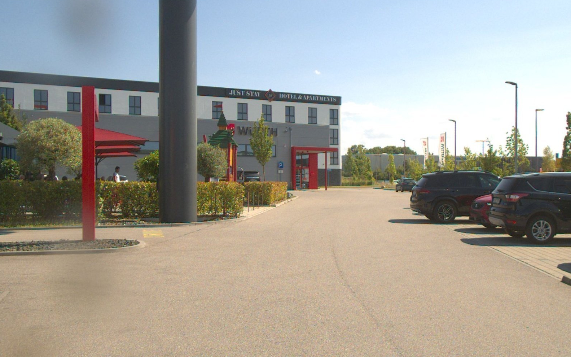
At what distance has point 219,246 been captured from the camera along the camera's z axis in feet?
41.8

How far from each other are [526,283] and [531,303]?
1.58 m

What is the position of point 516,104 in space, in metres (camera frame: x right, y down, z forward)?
(11.76, -3.58, 29.41)

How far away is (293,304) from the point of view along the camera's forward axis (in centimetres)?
718

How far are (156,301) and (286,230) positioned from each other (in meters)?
9.17

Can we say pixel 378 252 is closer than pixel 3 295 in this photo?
No

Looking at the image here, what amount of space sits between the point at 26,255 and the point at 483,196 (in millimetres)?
12877

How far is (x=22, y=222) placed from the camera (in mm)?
17281

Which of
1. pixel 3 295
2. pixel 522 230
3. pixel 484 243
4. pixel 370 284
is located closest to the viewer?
pixel 3 295

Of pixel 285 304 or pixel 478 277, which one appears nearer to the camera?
pixel 285 304

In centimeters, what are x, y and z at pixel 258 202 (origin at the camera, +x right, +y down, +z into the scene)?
(-136, 114, 2928)

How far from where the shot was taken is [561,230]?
14.4 meters

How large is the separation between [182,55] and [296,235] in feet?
23.2

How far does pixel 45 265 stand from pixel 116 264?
1.17 metres

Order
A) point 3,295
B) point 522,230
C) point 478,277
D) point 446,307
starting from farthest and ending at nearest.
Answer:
point 522,230 → point 478,277 → point 3,295 → point 446,307

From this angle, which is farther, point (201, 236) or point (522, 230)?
point (522, 230)

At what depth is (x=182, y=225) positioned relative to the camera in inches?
680

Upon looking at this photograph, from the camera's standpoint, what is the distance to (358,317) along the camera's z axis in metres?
6.52

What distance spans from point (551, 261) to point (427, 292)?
4517 millimetres

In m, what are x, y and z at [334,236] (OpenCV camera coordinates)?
(1.28, 1.44, 15.06)

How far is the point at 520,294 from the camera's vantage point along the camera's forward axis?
790cm

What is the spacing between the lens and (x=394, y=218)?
21.6 m

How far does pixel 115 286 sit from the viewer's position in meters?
8.30
